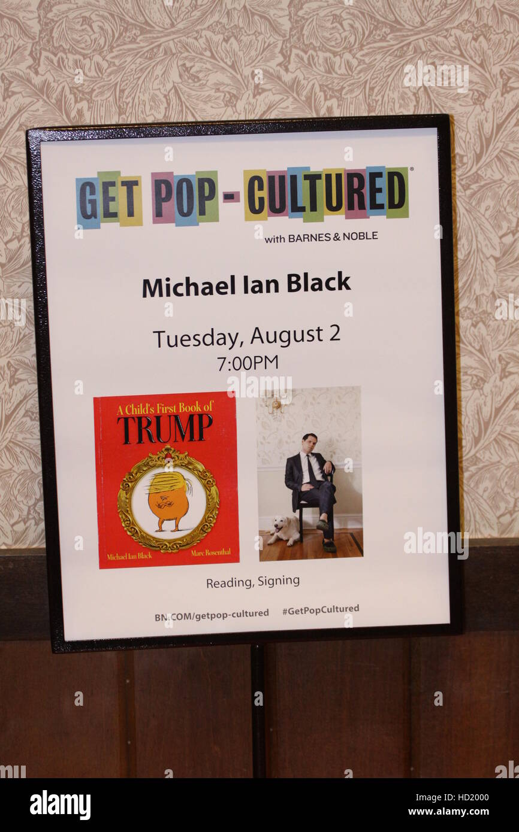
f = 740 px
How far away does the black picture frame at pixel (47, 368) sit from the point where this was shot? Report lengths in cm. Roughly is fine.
84 cm.
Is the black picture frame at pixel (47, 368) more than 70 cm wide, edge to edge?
No.
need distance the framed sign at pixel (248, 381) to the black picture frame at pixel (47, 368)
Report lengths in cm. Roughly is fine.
23 cm.
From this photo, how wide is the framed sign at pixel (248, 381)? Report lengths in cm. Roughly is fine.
47 cm.
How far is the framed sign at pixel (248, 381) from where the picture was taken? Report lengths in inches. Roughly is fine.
33 in.
